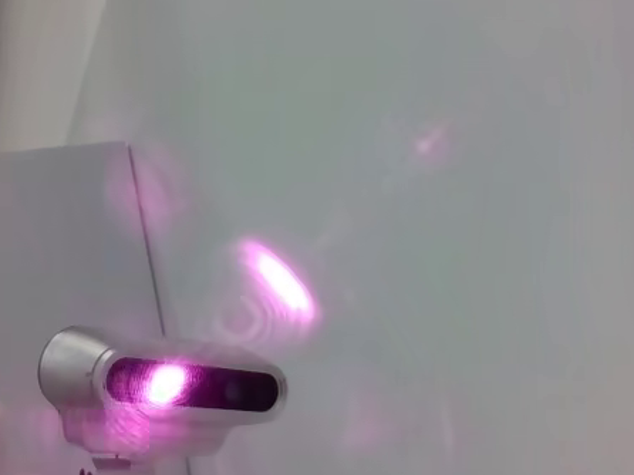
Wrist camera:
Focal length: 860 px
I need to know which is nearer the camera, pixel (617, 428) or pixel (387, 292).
Pixel (617, 428).
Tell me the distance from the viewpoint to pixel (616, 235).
24.1 in.
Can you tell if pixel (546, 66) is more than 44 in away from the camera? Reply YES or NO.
NO.
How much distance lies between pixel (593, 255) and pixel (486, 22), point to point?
8.3 in.
